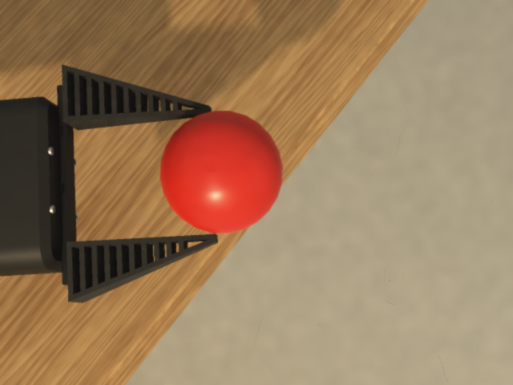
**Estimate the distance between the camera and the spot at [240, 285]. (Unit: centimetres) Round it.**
~156 cm

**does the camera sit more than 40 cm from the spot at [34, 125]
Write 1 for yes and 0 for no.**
1

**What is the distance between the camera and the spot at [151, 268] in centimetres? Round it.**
~62 cm

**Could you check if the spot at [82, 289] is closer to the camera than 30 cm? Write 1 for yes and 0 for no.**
0

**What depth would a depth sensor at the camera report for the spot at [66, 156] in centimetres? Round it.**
~63 cm

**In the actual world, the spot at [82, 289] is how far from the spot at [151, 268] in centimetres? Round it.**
~4 cm

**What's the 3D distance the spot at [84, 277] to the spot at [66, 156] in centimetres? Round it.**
~7 cm

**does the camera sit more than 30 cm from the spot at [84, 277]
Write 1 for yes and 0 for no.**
1

